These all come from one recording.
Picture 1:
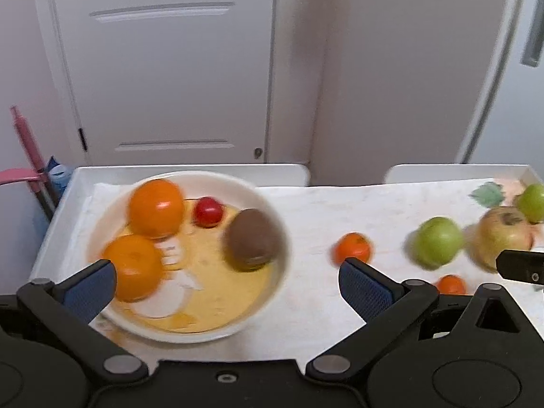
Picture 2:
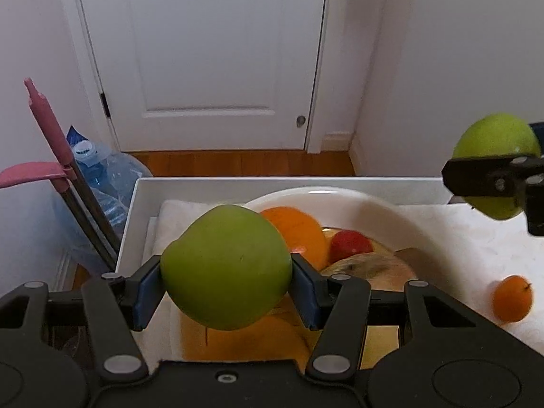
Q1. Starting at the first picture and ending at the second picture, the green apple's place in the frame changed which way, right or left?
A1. left

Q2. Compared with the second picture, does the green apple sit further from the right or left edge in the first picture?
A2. left

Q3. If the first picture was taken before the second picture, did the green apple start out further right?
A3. yes

